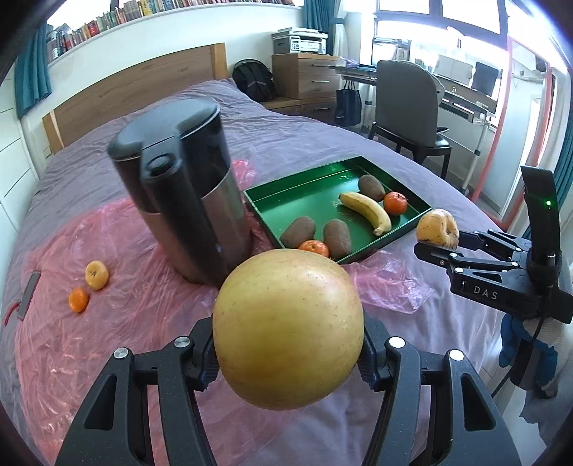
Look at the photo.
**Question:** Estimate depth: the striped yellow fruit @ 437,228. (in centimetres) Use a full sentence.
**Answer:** The striped yellow fruit @ 437,228 appears at a camera distance of 17.3 centimetres.

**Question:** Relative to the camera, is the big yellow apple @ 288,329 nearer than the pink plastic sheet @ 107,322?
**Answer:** Yes.

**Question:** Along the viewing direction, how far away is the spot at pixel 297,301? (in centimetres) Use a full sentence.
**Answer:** From where the picture was taken, the spot at pixel 297,301 is about 6.6 centimetres away.

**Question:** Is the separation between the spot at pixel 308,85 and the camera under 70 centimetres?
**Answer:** No.

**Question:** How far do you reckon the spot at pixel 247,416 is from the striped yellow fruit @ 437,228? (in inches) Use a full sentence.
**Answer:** The spot at pixel 247,416 and the striped yellow fruit @ 437,228 are 10.5 inches apart.

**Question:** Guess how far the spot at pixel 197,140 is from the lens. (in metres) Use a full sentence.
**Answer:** Looking through the camera, the spot at pixel 197,140 is about 0.164 metres away.

